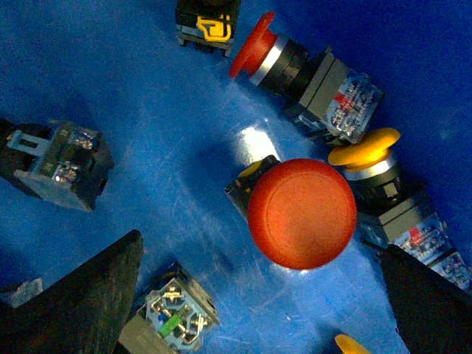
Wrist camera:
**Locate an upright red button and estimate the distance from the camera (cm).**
(302, 212), 9.1cm

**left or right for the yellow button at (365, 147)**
I'm going with right.

